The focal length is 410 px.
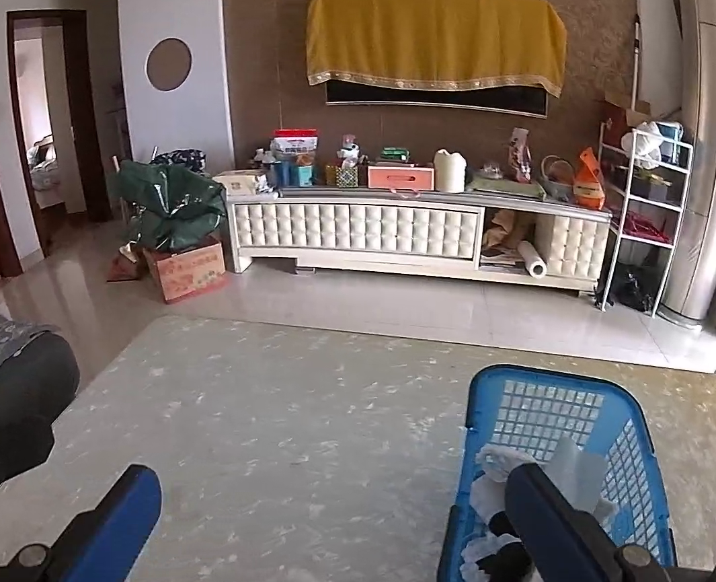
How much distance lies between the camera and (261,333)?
0.656m

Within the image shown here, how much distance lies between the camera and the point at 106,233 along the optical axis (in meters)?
2.699

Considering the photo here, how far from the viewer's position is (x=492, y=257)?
1.773m

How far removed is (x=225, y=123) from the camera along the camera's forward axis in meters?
1.913

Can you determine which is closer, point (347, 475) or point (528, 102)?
point (347, 475)

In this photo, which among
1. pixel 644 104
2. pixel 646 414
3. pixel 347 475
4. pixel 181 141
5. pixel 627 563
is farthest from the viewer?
pixel 181 141

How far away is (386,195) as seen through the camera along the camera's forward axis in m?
1.621

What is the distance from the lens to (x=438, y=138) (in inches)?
71.00

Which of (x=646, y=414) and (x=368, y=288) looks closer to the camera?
(x=646, y=414)

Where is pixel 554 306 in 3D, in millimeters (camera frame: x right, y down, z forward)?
(847, 44, 1623)

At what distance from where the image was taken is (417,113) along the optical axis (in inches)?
69.78

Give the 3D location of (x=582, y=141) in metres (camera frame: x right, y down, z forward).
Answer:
(1.061, -0.740, 1.657)

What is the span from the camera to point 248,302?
1.632 meters

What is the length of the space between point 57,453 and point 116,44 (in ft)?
11.053

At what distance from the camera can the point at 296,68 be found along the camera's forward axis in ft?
5.825

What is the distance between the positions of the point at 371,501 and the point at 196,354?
37.3 cm

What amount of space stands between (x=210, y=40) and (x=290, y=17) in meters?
0.425

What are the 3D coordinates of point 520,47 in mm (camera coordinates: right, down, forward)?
(718, -1095, 1484)

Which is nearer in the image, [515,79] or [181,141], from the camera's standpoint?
[515,79]

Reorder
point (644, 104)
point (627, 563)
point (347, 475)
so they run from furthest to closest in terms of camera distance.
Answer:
1. point (644, 104)
2. point (347, 475)
3. point (627, 563)

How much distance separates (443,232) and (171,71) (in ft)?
5.357

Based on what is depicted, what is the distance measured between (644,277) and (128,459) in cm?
207.2

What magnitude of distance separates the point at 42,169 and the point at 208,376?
4279mm
